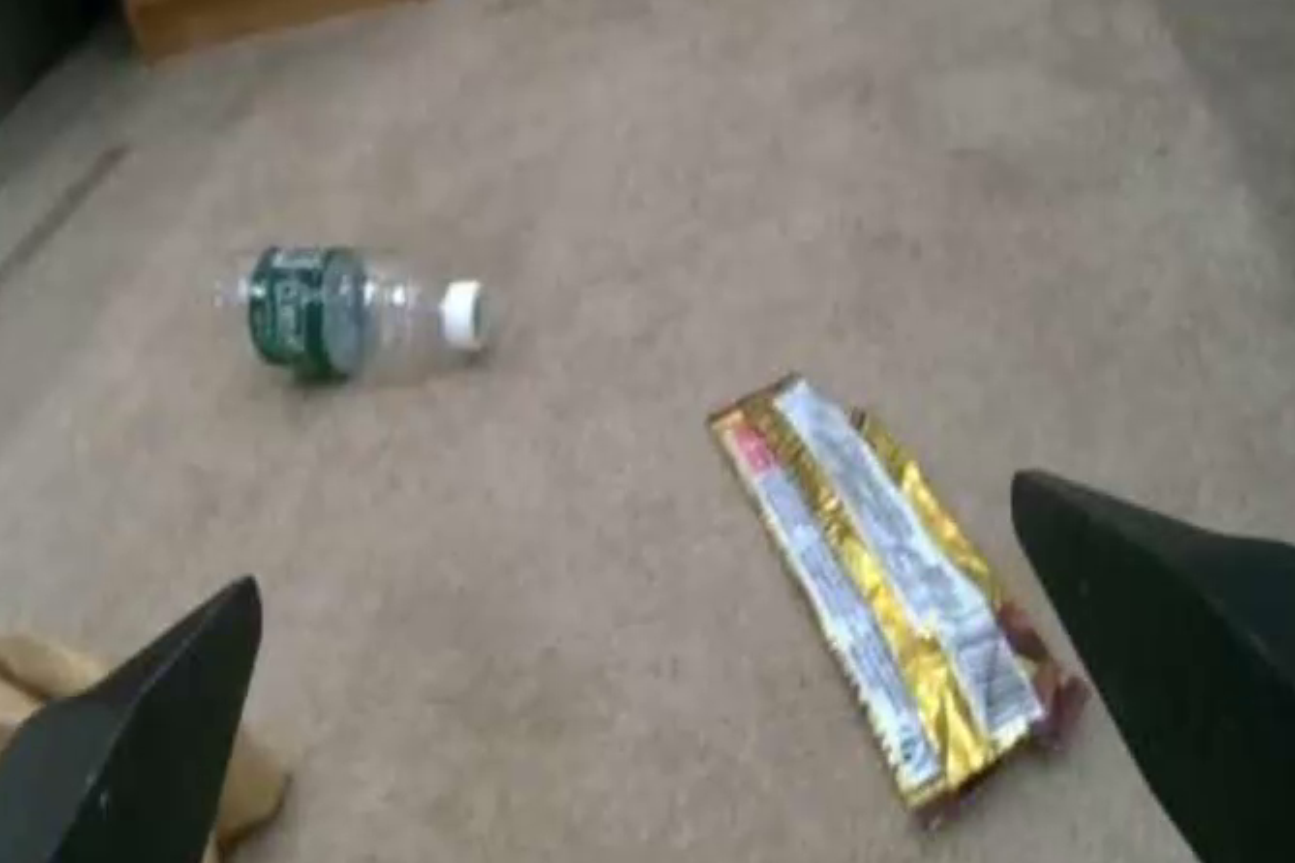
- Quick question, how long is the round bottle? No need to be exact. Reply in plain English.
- Lengthwise, the round bottle comes in at around 15 cm.
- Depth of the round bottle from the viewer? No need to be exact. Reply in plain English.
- The distance from the camera to the round bottle comes out to 58 cm.
